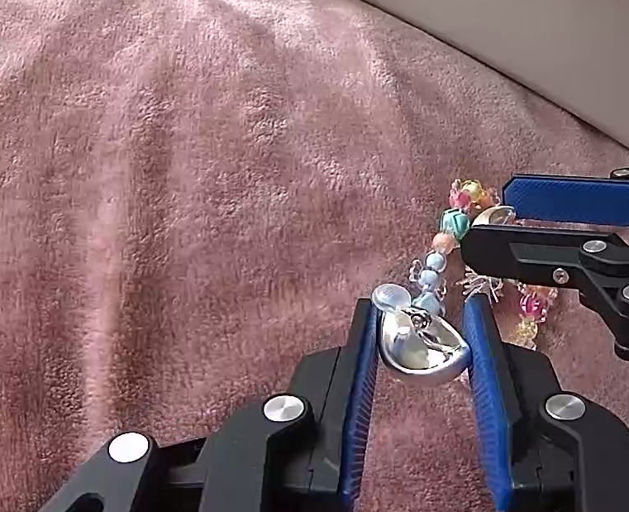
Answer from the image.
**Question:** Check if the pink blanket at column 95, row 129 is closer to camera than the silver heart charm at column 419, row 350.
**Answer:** no

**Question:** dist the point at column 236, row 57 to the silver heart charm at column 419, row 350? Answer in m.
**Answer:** 0.140 m

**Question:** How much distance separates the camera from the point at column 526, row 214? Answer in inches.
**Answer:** 7.4 in

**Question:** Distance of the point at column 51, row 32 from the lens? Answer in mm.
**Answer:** 177 mm

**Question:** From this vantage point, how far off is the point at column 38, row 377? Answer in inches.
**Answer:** 4.8 in

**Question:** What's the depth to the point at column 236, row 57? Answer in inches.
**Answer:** 7.7 in

